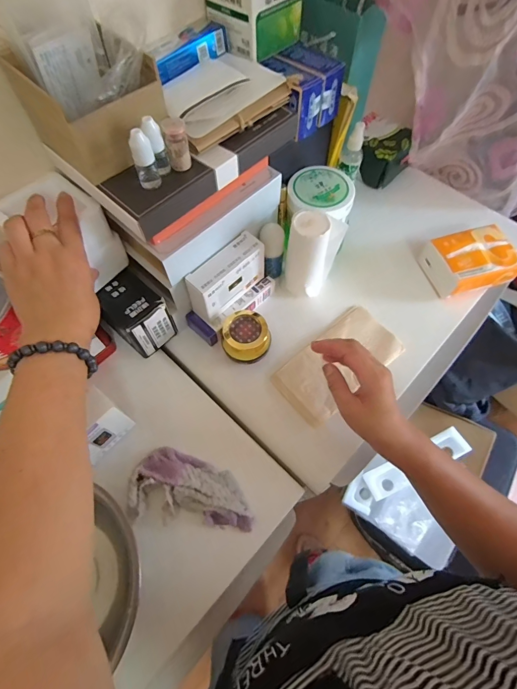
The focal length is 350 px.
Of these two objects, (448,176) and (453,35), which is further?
(448,176)

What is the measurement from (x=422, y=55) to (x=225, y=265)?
12.50 inches

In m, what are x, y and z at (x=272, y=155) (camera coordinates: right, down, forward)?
(0.018, -0.246, 0.455)

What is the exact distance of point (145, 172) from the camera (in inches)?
13.21

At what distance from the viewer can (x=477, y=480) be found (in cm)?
38.6

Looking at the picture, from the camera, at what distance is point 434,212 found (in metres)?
0.641

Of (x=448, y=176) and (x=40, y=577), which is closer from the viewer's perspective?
(x=40, y=577)

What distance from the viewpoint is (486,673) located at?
21.2 centimetres

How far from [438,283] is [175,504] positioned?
0.489 metres

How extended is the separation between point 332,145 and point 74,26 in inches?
14.33

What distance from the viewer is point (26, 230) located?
324 millimetres

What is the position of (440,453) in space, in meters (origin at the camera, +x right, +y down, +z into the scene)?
(0.203, 0.121, 0.392)

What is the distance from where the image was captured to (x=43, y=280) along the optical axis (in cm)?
32.5

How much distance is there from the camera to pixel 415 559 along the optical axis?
101.2 cm

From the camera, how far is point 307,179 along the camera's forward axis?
1.650 ft

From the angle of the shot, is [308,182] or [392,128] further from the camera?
[392,128]

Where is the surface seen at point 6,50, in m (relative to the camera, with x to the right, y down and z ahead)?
(-0.220, -0.257, 0.305)

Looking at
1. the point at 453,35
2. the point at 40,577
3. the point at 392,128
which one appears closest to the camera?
the point at 40,577

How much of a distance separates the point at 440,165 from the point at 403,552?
3.330 feet

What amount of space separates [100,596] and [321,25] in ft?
2.449

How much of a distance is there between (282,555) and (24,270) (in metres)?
1.252

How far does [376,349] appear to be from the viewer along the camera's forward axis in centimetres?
51.0

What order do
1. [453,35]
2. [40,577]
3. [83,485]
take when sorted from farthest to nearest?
[453,35] > [83,485] > [40,577]
